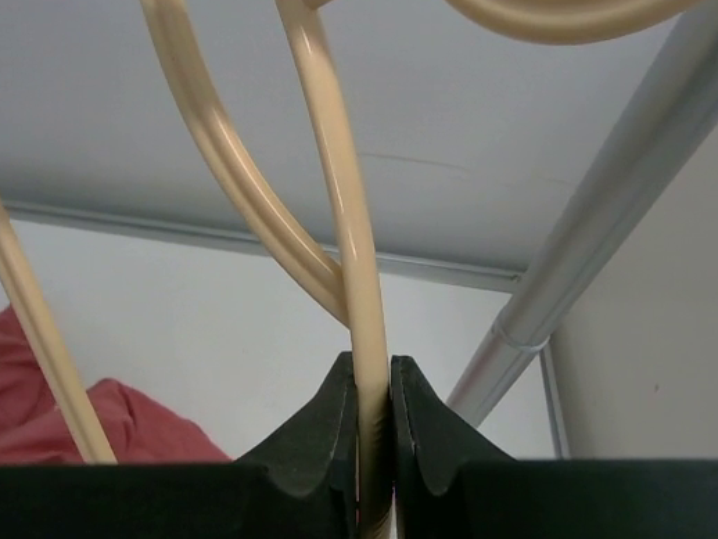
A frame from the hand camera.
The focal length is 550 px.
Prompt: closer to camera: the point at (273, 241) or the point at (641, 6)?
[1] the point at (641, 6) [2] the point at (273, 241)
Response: 1

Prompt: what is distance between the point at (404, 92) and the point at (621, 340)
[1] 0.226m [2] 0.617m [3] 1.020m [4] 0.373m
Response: 4

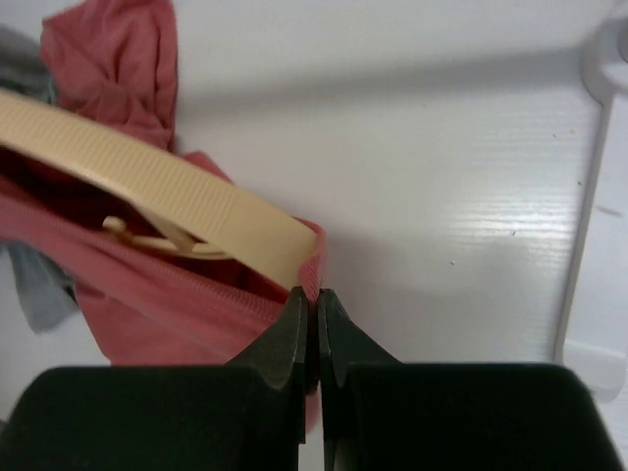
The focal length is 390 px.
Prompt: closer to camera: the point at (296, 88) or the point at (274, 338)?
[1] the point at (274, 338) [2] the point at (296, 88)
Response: 1

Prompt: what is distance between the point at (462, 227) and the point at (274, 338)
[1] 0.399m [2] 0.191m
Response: 2

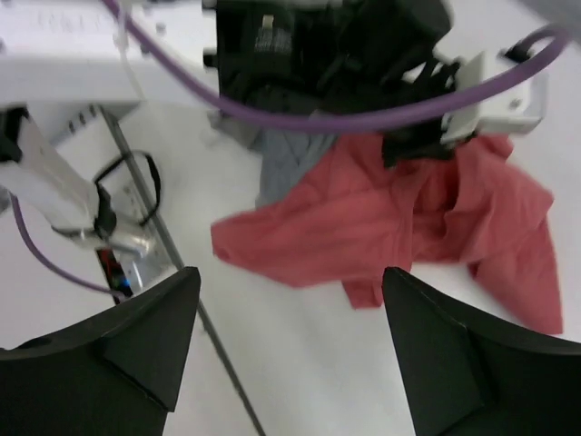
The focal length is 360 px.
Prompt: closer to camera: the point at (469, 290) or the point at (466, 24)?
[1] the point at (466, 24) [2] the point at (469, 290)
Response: 2

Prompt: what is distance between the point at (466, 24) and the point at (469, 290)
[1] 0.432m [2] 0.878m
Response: 1

